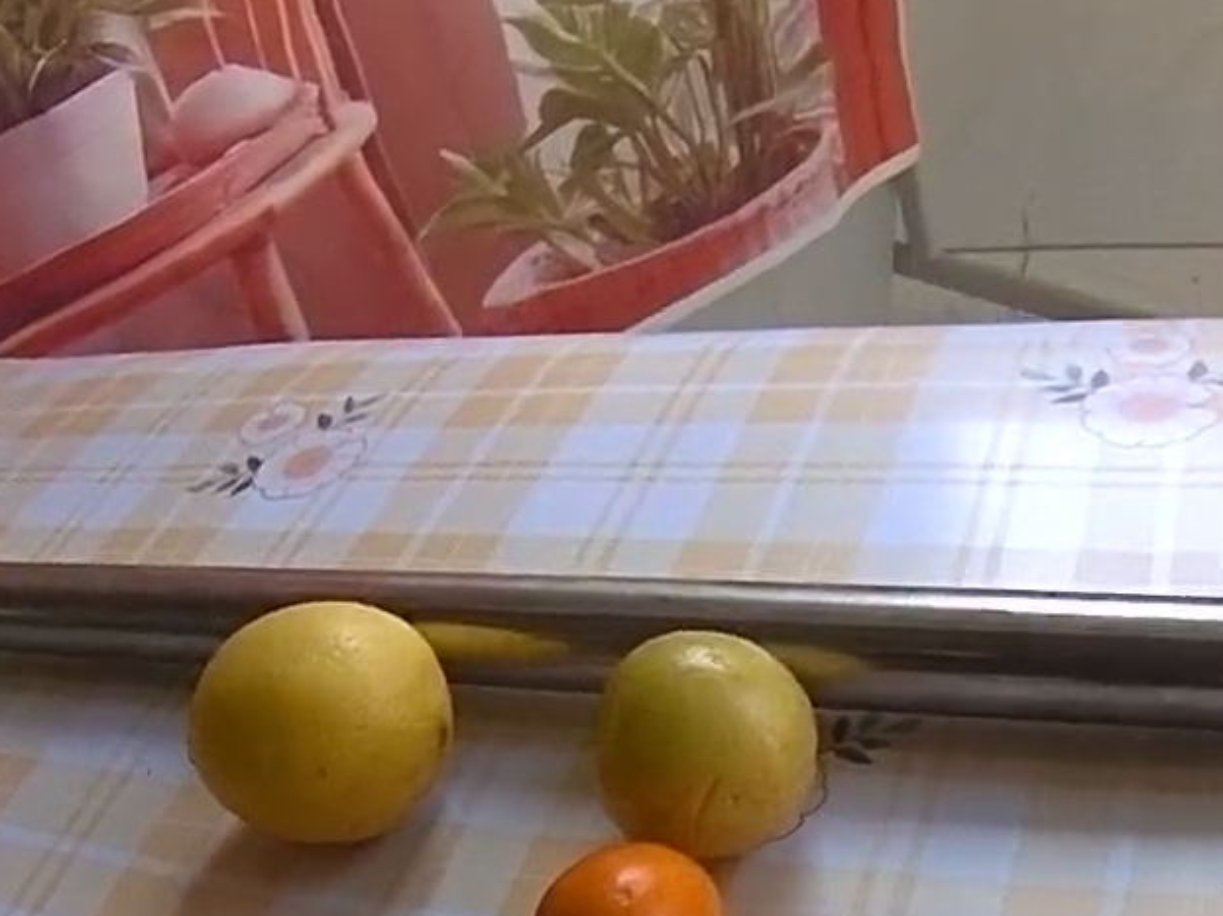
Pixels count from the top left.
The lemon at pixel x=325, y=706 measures 2.3 inches across.
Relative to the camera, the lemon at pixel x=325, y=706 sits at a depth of 12.1 inches.
